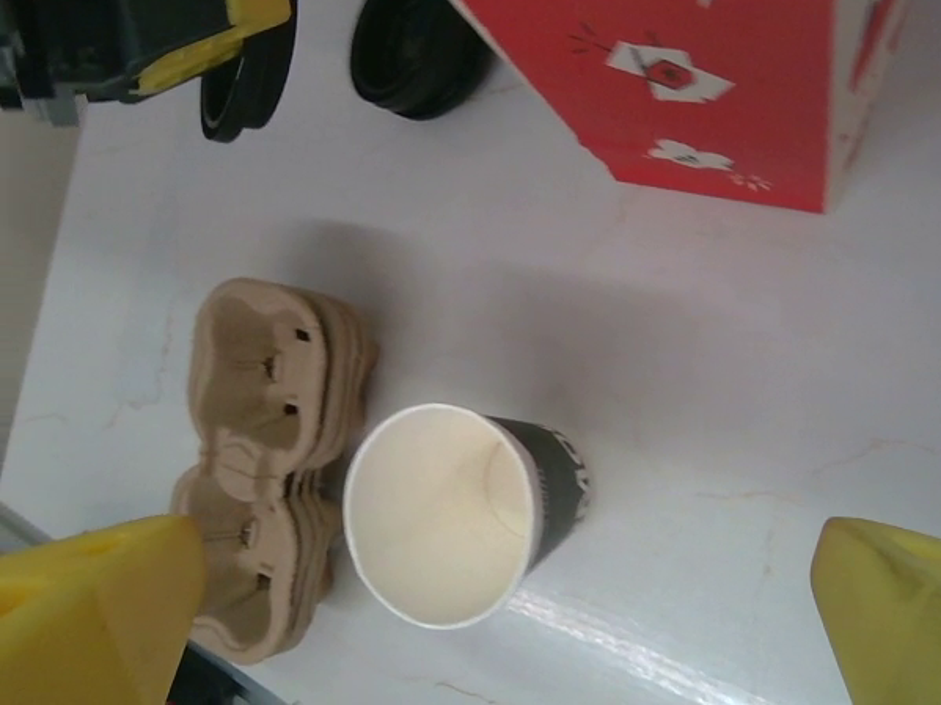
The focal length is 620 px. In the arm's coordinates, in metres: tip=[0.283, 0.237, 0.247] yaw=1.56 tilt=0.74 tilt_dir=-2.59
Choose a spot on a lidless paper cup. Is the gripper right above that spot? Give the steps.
Lidless paper cup: pixel (448, 509)
Spot straight below the gripper: (716, 459)
Gap right in the picture ≈ -0.129 m
Gap up in the picture ≈ -0.028 m
Picture right, in the arm's axes = (cos(yaw), sin(yaw)) = (cos(1.56), sin(1.56)) = (0.011, 1.000)
Picture up, in the arm's axes = (-sin(yaw), cos(yaw)) = (-1.000, 0.011)
Move = gap right * picture right + gap up * picture up = -0.129 * (0.011, 1.000) + (-0.028) * (-1.000, 0.011) = (0.027, -0.129) m
Target = tip + move = (0.283, 0.237) + (0.027, -0.129) = (0.310, 0.108) m
Length of the move = sqrt(0.027^2 + (-0.129)^2) = 0.132 m
Lined up (within 0.02 m)? 0.132 >= 0.02, so no
